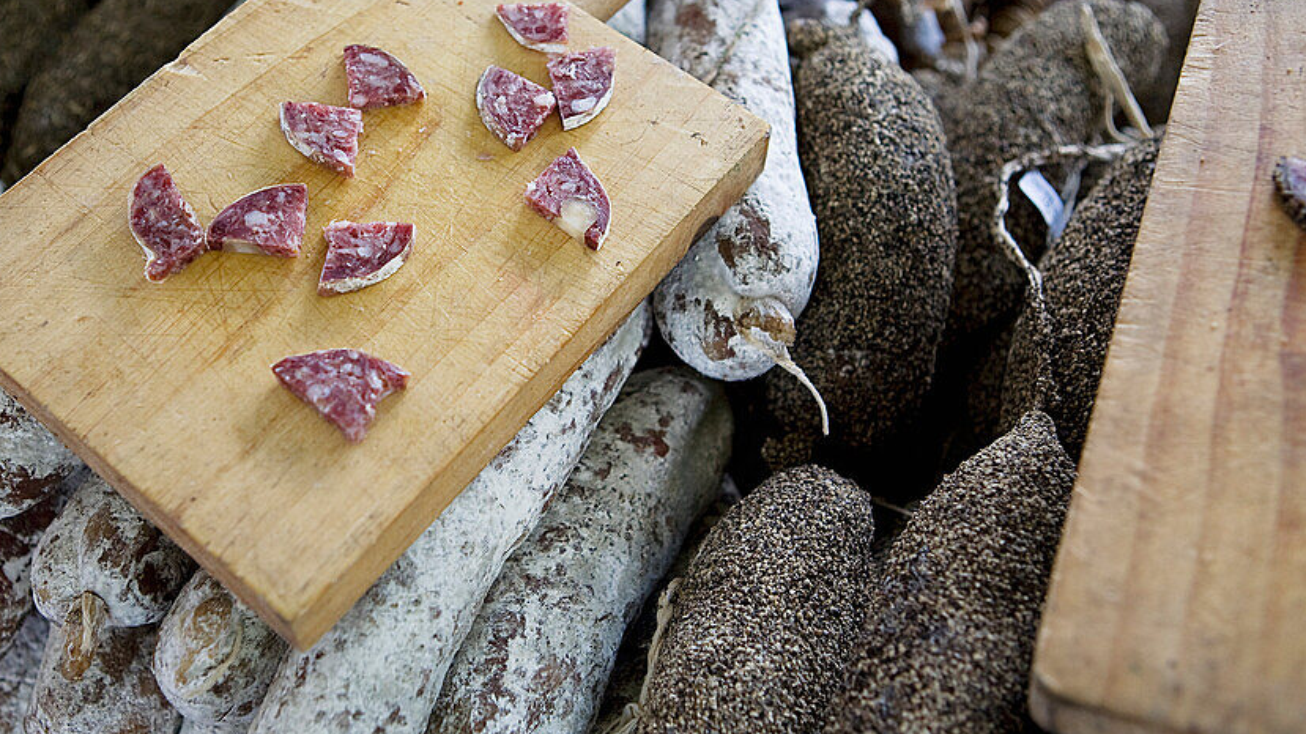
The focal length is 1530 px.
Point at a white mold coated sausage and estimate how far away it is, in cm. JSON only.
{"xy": [577, 597], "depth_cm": 46.1}
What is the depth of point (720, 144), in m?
0.464
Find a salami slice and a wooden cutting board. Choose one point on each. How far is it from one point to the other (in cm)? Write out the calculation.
Salami slice: at (341, 385), depth ≈ 41.1 cm
Wooden cutting board: at (254, 312), depth ≈ 43.5 cm
Gap in the image plane ≈ 3.3 cm
Depth gap = 43.5 − 41.1 = 2.4 cm
Straight-line distance = √(gap in the image plane² + depth gap²) = √(3.3² + 2.4²) = 4.1 cm
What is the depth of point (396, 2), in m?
0.505
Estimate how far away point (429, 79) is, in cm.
48.3
